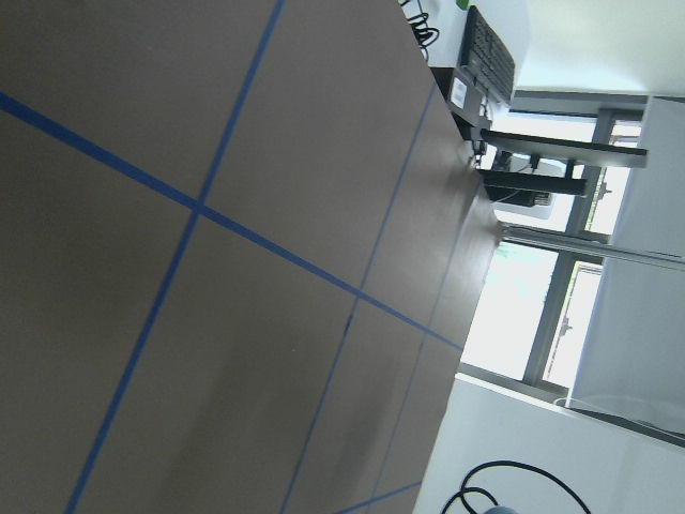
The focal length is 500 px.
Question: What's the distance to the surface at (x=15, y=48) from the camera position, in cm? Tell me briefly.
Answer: The distance between the lens and the surface at (x=15, y=48) is 32.0cm.

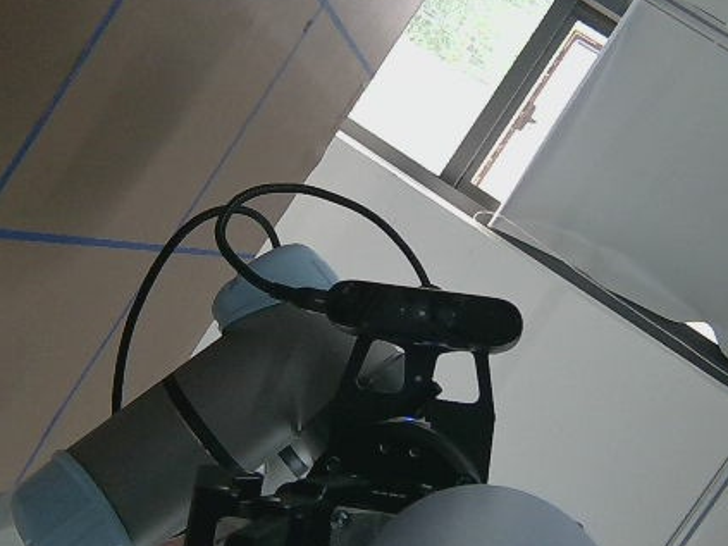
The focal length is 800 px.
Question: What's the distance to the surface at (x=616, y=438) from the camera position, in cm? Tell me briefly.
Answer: The distance between the lens and the surface at (x=616, y=438) is 248.6cm.

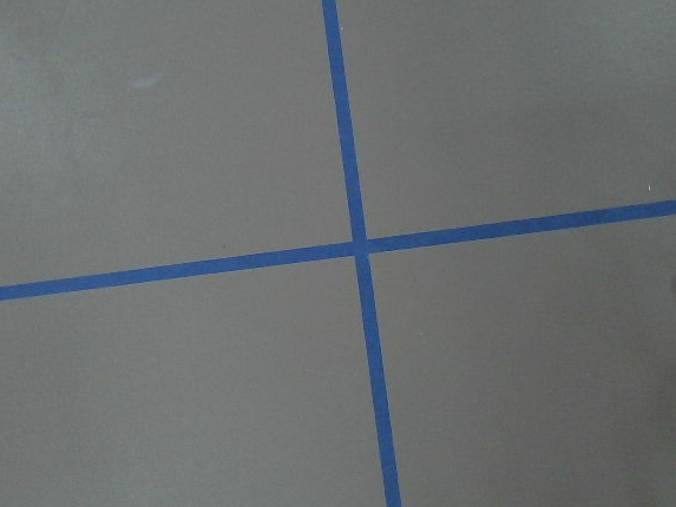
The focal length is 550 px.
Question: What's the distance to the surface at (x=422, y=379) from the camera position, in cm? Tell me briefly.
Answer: The distance between the lens and the surface at (x=422, y=379) is 37.7cm.

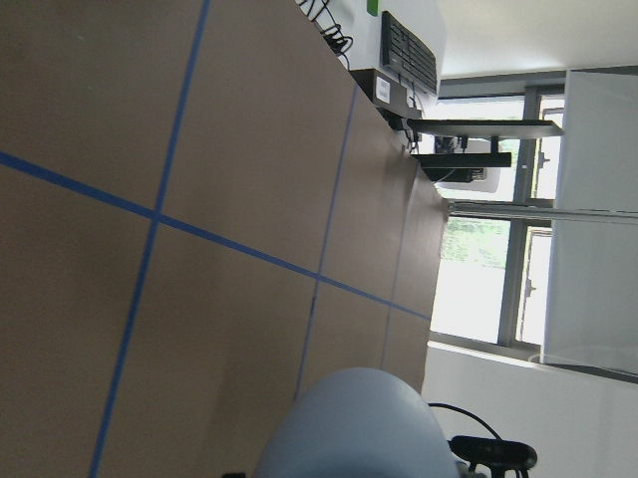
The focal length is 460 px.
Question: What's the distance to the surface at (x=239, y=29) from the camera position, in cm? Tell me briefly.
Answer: The distance between the lens and the surface at (x=239, y=29) is 62.7cm.

